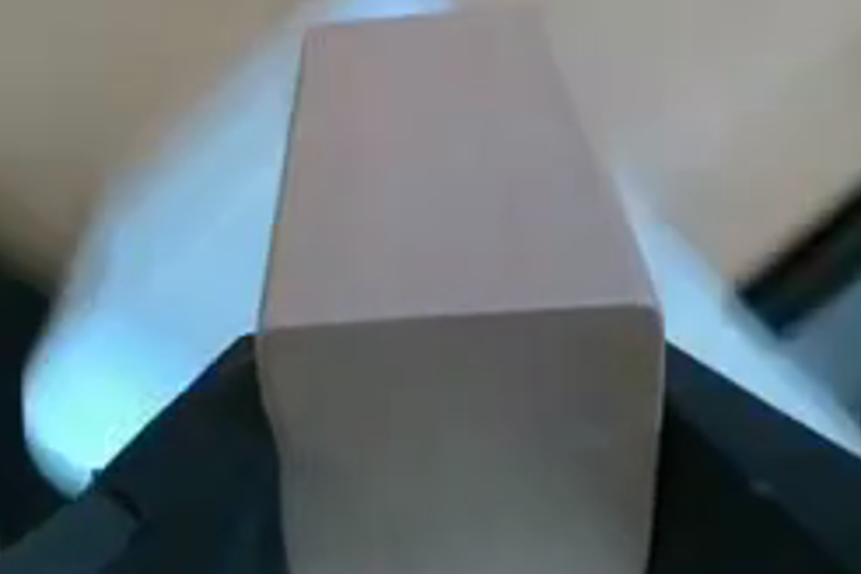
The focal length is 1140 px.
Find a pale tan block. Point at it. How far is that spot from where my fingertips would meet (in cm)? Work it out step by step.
Where the fingertips would meet: at (444, 392), depth ≈ 11.0 cm
Pale tan block: at (456, 316), depth ≈ 8.5 cm
Ahead = object depth − fingertip depth = 8.5 − 11.0 = -2.5 cm
Right of the fingertips ≈ -0.1 cm
Down from the fingertips ≈ -1.0 cm
Distance = √(ahead² + right² + down²) = √((-2.5)² + (-0.1)² + (-1.0)²) = 2.7 cm
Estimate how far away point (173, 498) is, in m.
0.072
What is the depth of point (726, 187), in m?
0.381
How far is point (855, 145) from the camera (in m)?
0.384
